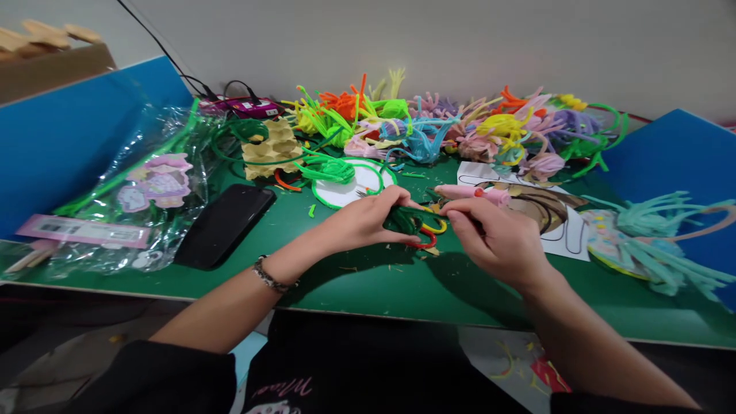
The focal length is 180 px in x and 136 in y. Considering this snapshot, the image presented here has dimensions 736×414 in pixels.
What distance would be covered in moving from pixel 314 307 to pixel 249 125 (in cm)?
38.4

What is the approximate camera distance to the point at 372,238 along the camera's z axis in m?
0.19

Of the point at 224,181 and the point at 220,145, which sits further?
the point at 220,145

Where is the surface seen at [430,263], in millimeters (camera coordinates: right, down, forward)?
(97, 107, 258)

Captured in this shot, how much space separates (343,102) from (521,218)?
15.52 inches

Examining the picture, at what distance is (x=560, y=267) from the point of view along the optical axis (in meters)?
0.28

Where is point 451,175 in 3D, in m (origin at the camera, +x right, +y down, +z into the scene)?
(0.186, -0.085, 0.377)

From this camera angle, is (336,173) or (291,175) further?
(291,175)

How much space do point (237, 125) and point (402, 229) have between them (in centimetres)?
35.6

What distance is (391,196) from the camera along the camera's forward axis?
0.593 ft

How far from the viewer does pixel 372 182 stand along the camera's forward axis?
33.2cm

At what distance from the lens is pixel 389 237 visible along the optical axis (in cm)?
19.7

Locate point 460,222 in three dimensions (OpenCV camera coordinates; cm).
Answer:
(8.4, 1.9, 15.6)

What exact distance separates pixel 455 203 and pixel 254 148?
0.37m

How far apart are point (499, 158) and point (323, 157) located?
1.148ft

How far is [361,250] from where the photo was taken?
0.26 meters

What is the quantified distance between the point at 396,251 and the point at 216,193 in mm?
326

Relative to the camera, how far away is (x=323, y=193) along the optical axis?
0.32m

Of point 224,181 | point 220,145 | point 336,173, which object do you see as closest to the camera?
point 336,173

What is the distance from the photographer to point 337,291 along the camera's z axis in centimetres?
22.5

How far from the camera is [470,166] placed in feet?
1.21

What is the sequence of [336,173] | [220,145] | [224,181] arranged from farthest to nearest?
[220,145] > [224,181] > [336,173]
